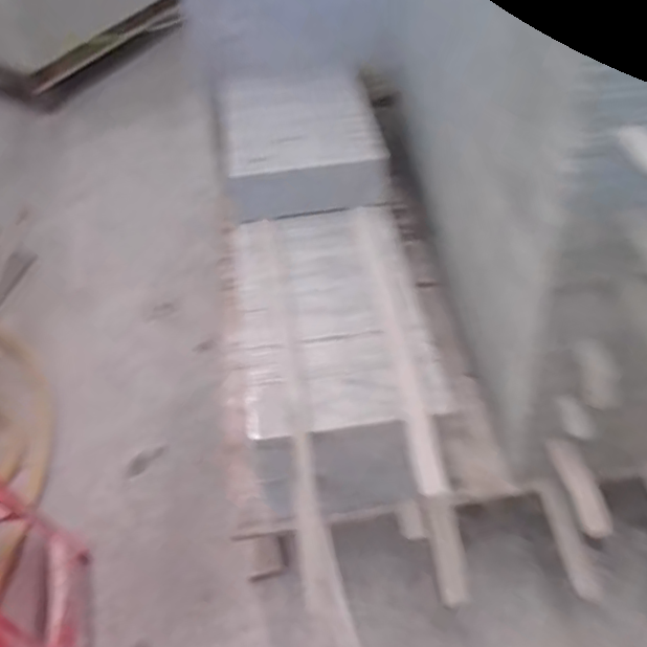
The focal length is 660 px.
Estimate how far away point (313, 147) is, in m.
1.386
